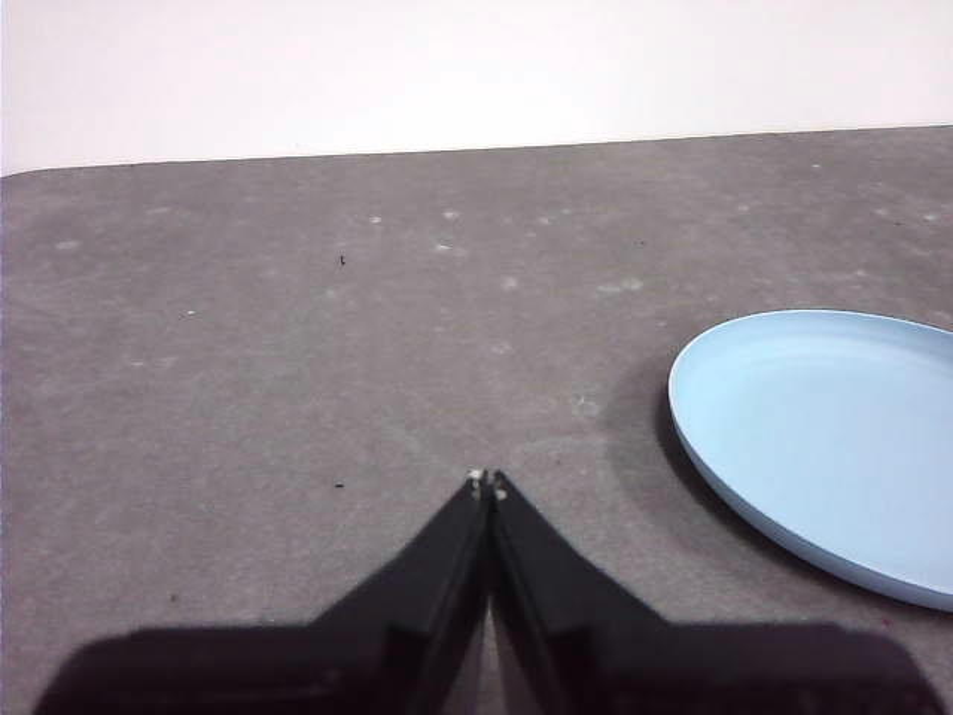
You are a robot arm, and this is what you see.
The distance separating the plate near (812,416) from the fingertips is 26.1 cm.
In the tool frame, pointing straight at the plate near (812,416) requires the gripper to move down.
